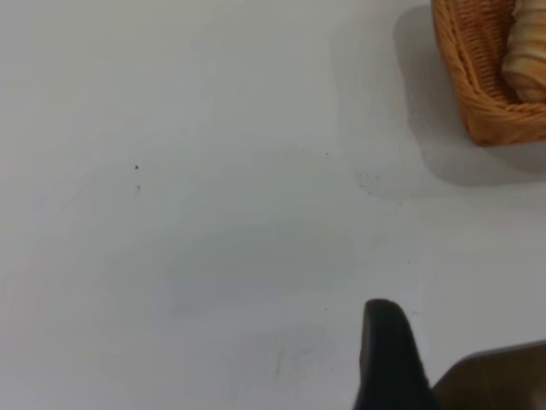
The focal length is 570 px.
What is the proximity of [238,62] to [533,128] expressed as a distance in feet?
0.877

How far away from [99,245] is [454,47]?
0.315 metres

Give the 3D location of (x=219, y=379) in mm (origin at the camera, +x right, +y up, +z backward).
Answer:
(-39, -126, -412)

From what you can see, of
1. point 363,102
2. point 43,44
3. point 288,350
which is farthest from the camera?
point 43,44

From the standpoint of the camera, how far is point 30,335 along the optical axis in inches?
16.97

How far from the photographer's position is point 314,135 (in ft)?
1.648

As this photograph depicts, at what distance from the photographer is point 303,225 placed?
464mm

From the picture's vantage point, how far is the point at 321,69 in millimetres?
534

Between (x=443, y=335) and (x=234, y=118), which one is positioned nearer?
(x=443, y=335)

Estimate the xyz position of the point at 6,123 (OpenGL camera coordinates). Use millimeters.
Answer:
(-239, 73, -519)

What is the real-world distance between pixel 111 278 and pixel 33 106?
7.47 inches

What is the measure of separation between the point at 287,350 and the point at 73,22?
0.385 metres

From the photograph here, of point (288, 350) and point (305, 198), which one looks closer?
point (288, 350)

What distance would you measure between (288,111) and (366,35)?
0.113 m

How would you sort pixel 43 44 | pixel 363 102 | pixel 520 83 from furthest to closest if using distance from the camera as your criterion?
pixel 43 44 > pixel 363 102 > pixel 520 83

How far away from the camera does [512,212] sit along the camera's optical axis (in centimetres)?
46.2

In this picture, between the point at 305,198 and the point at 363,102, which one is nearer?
the point at 305,198

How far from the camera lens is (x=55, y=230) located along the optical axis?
0.469m

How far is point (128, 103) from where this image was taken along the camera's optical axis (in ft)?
1.721

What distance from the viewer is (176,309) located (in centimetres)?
43.6

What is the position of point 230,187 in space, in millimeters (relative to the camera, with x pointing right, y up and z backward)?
(-36, 15, -482)

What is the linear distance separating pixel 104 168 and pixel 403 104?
26.9cm

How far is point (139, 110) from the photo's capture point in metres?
0.521
